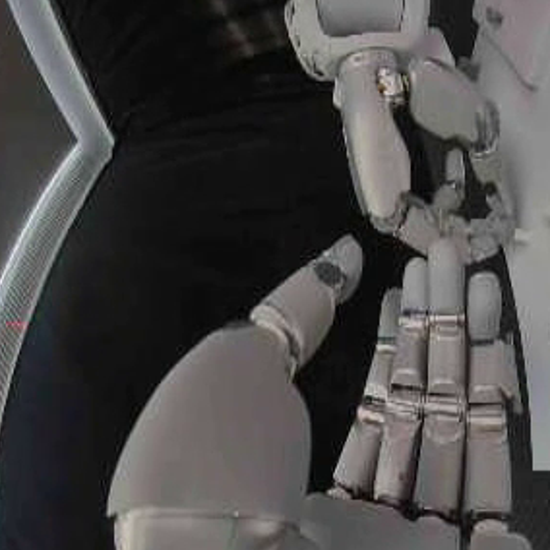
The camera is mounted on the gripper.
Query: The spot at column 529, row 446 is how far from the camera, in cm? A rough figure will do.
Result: 13
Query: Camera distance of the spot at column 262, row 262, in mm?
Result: 851
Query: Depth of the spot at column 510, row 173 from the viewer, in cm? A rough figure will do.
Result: 19
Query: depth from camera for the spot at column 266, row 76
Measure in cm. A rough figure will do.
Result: 133
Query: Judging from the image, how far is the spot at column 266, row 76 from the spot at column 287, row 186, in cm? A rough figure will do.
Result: 70
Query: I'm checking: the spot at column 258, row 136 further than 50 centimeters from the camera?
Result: Yep
